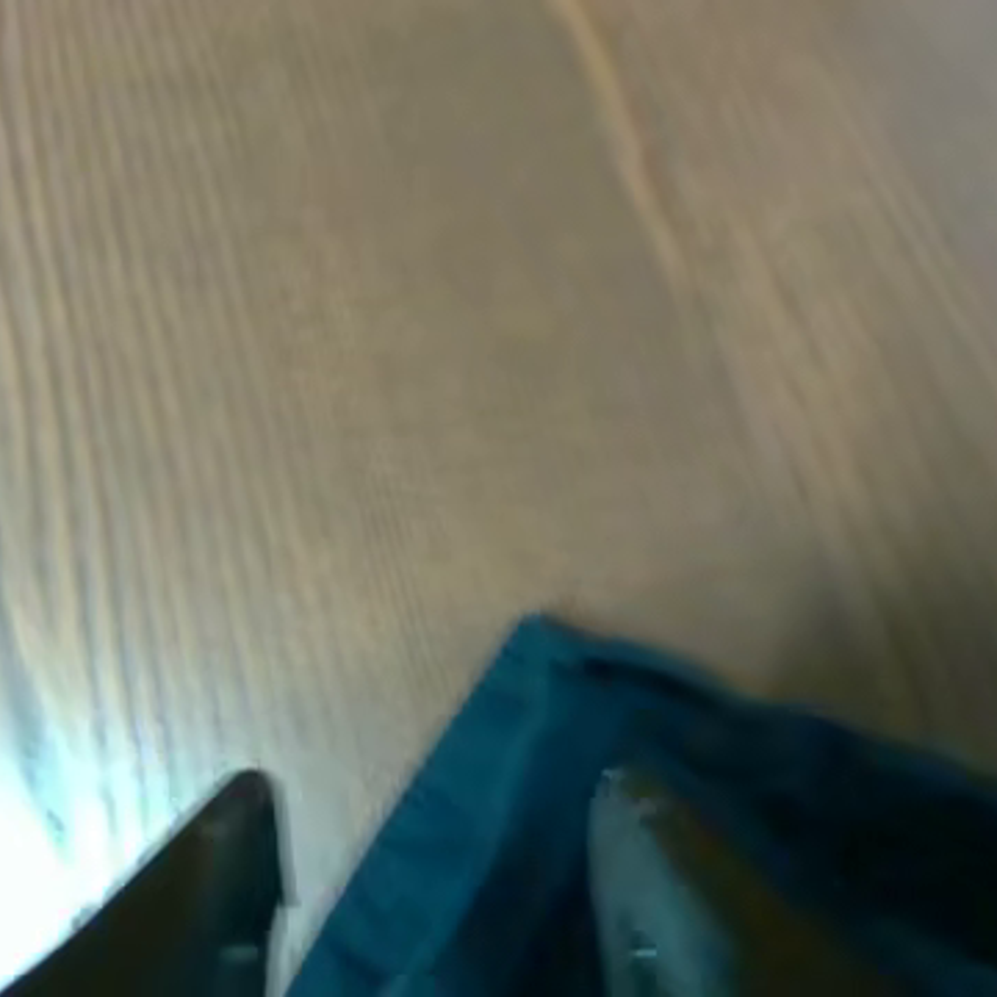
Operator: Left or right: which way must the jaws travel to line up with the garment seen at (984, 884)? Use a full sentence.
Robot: In this image, the garment seen at (984, 884) sits on the gripper's right.
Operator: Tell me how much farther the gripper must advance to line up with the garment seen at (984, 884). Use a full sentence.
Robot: Along the tool axis, the garment seen at (984, 884) sits beyond the tool tip by 0.075 m.
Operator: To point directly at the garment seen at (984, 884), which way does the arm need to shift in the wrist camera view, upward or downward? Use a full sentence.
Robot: Judging by the wrist camera, the tool tip reaches alignment with the garment seen at (984, 884) by moving down.
